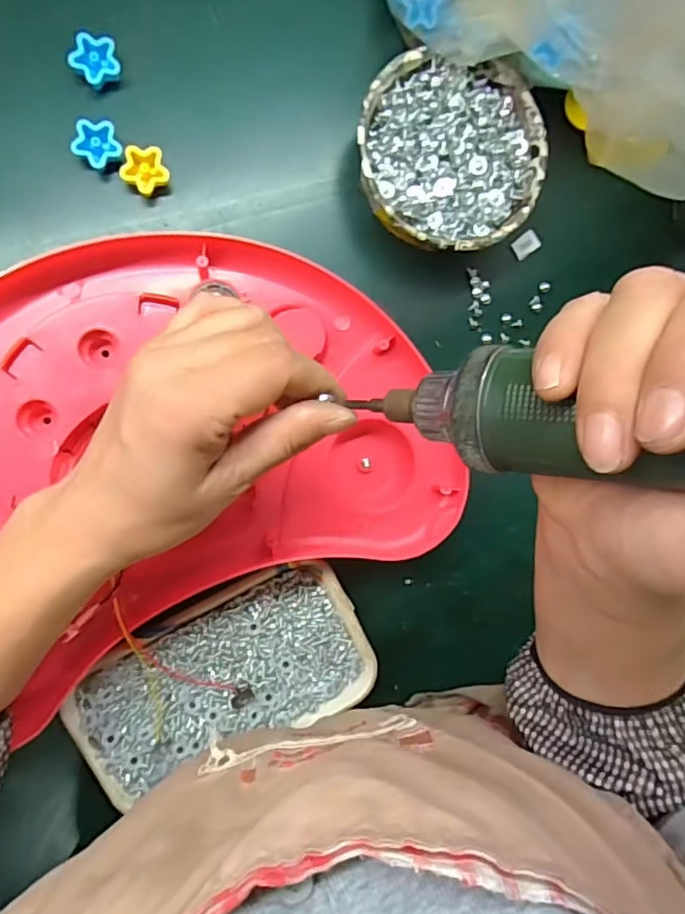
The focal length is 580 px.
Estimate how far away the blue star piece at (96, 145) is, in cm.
33.5
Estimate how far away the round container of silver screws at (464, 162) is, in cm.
35.9
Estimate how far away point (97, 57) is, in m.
0.325
